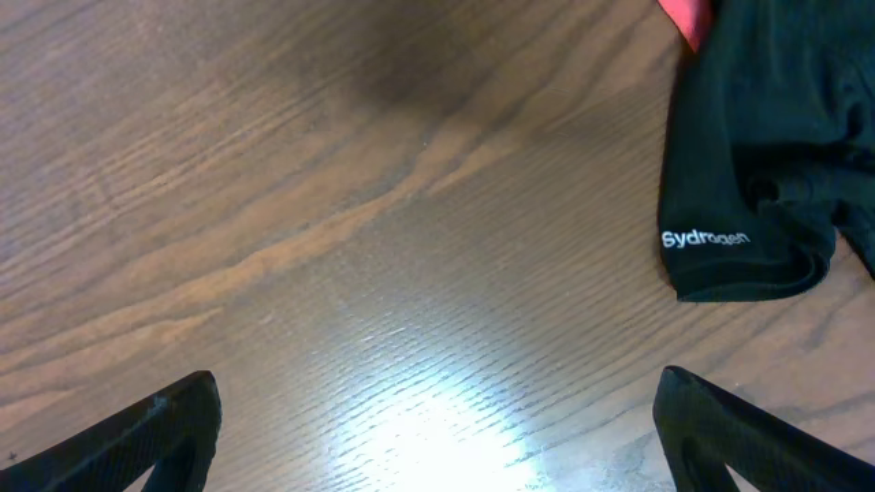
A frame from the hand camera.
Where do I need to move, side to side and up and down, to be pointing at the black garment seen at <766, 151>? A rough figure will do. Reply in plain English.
Just 0.18 m to the right and 0.02 m up.
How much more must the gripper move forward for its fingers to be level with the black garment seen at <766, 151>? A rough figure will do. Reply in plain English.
Approx. 0.17 m.
